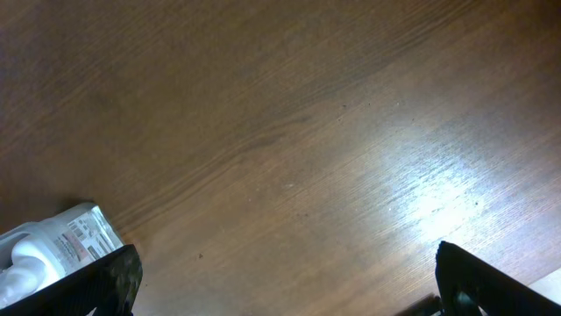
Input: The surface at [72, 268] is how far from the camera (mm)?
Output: About 279 millimeters
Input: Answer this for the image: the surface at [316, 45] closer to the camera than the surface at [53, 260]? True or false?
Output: False
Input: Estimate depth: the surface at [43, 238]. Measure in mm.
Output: About 268 millimeters
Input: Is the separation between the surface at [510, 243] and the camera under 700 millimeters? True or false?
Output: True
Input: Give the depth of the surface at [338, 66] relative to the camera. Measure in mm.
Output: About 336 millimeters
